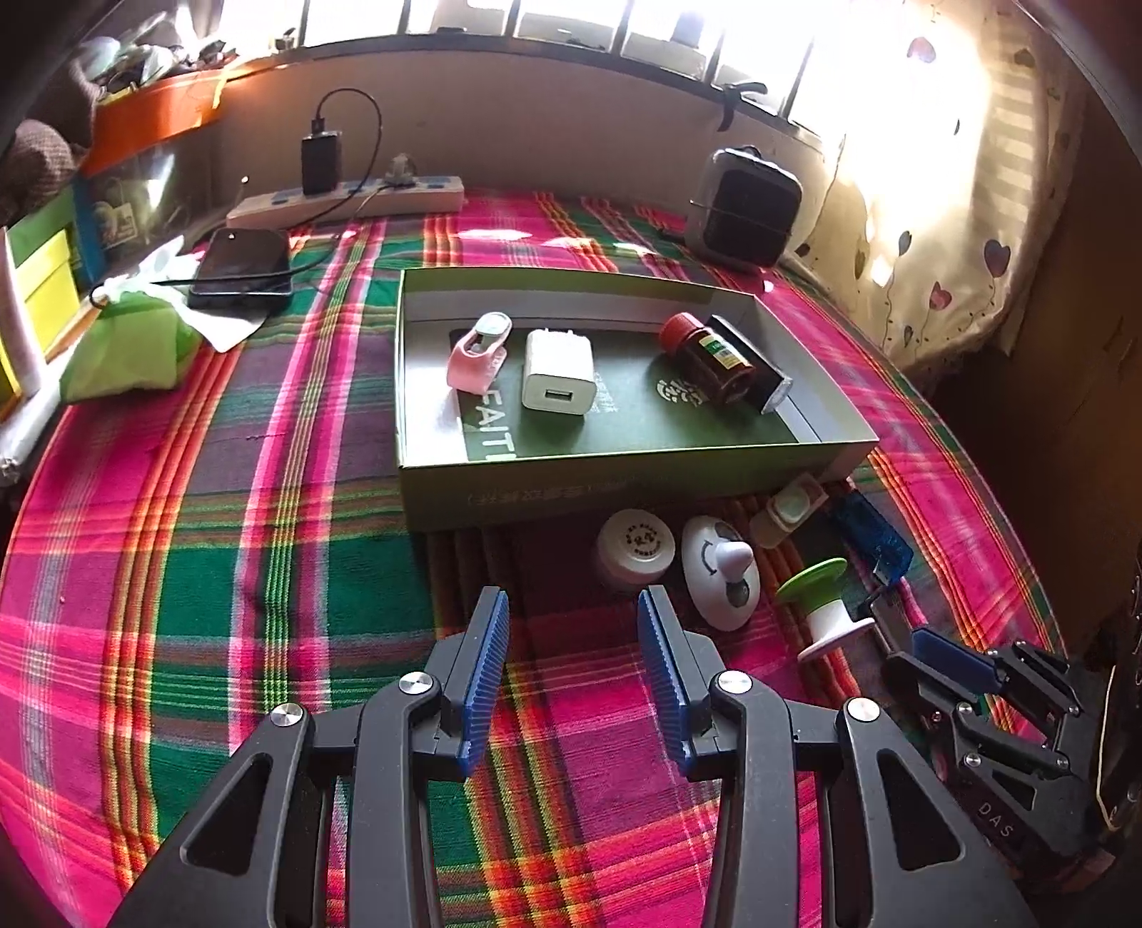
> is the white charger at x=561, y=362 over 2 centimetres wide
Yes
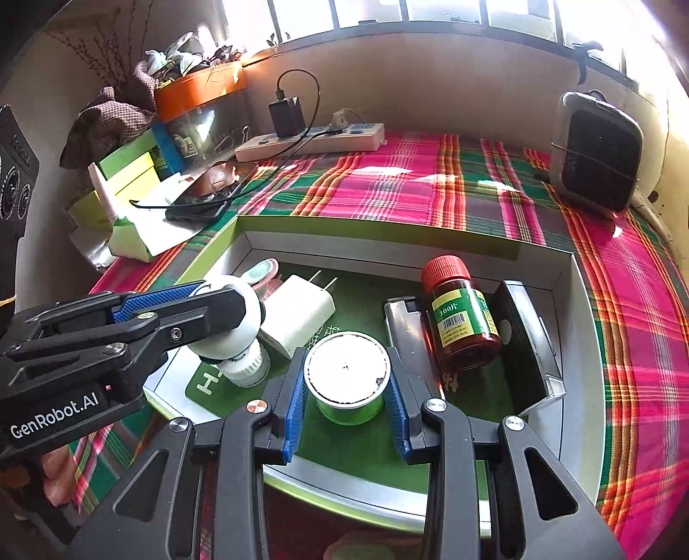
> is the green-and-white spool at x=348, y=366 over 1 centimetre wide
Yes
